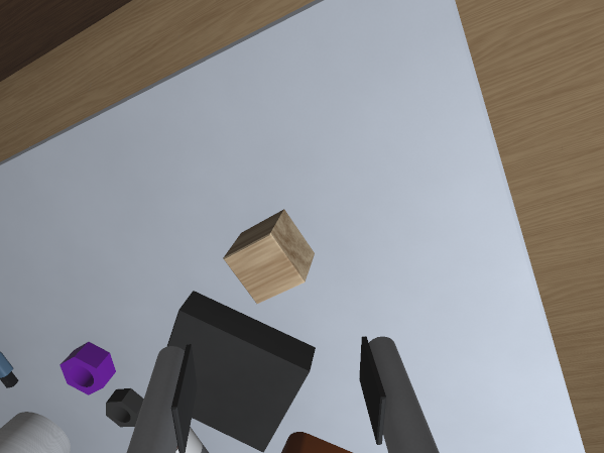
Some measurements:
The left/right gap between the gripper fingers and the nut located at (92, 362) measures 0.132 m left.
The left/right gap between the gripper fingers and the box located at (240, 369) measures 0.021 m left.
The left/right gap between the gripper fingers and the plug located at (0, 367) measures 0.223 m left.
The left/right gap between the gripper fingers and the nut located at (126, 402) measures 0.112 m left.
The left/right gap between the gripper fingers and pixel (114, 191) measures 0.098 m left.
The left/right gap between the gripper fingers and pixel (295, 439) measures 0.015 m right.
